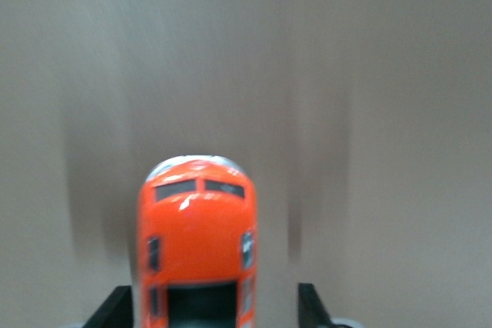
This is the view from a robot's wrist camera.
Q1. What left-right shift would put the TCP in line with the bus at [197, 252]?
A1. Relative to the jaws, the side-to-side position of the bus at [197, 252] is 5mm left.

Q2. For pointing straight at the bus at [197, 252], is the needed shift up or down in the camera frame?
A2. In the wrist camera frame, the gripper points at the bus at [197, 252] by going up.

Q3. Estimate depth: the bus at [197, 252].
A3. The bus at [197, 252] has a depth from the camera of 126mm.

